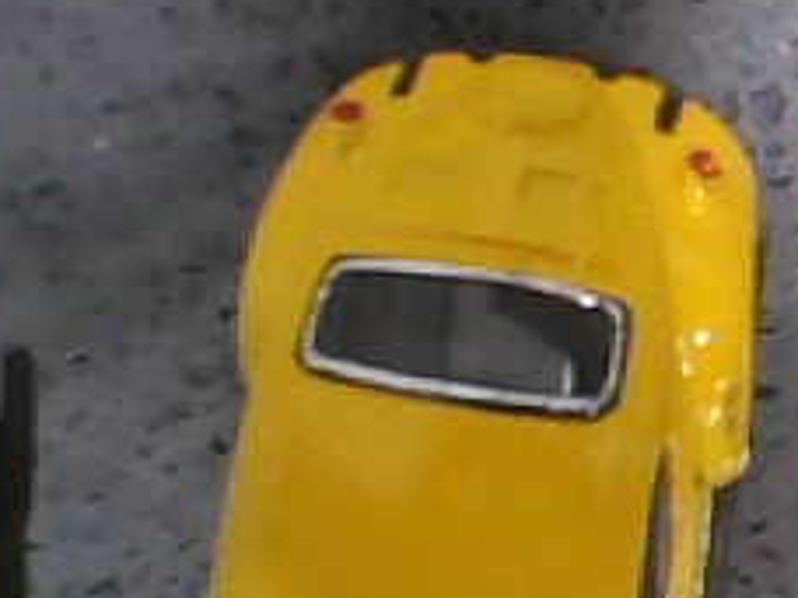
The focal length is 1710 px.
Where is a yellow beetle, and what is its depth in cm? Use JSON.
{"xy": [502, 253], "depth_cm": 13.5}
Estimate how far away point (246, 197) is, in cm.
17.4
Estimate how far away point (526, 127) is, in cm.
14.2
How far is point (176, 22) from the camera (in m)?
0.174
